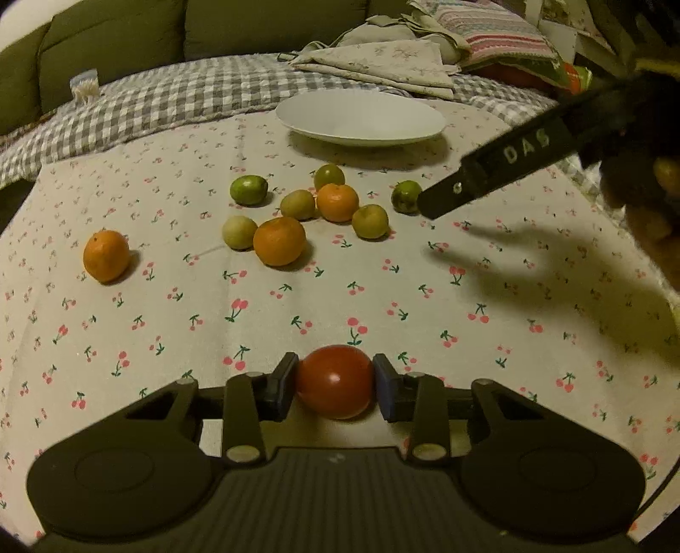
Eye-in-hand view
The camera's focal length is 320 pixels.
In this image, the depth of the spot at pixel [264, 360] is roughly 16.8 cm.
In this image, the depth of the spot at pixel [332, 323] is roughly 18.7 cm.
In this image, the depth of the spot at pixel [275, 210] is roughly 26.5 cm.
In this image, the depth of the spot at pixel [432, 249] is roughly 23.1 cm.
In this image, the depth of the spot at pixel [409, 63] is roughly 52.8 cm.
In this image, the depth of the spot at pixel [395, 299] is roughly 19.9 cm.
